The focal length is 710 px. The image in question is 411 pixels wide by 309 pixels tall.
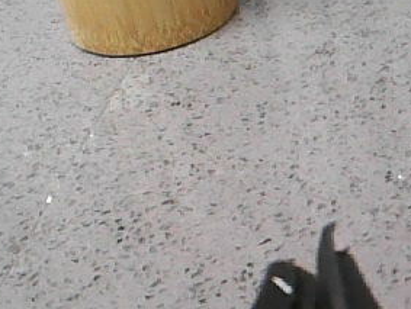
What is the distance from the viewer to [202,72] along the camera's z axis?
11.74 inches

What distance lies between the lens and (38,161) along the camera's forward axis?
0.268 metres

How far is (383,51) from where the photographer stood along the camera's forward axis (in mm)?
281

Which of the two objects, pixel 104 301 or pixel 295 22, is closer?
pixel 104 301

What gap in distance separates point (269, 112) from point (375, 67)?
47 millimetres

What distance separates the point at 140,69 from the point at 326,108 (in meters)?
0.091

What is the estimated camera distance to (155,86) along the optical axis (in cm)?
29.6

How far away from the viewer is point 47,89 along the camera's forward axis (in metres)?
0.312

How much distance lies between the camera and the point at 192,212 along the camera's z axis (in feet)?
0.740

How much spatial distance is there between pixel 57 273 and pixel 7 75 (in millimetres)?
142

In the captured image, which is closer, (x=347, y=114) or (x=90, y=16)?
(x=347, y=114)

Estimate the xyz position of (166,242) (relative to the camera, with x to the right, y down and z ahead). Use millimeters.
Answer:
(-11, 26, 216)

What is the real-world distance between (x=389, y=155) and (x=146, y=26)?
0.132m

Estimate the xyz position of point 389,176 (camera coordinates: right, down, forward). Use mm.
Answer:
(57, 7, 218)

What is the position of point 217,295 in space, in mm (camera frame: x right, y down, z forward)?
(3, 38, 195)

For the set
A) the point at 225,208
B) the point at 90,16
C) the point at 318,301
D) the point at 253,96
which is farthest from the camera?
the point at 90,16

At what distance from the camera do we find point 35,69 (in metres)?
0.330

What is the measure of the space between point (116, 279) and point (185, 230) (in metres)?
0.024

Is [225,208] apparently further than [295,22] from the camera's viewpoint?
No

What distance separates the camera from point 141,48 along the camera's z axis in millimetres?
317

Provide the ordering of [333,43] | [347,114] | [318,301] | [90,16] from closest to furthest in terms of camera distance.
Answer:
[318,301]
[347,114]
[333,43]
[90,16]

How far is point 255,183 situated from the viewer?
23.0 cm

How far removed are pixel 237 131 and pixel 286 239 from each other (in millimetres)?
62
